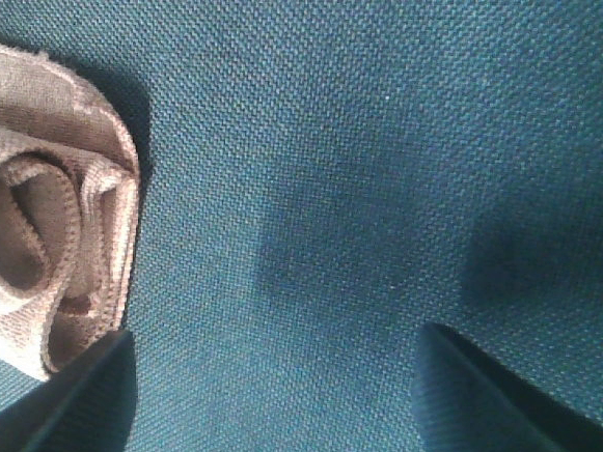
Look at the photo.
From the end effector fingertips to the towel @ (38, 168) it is 8.1 centimeters.
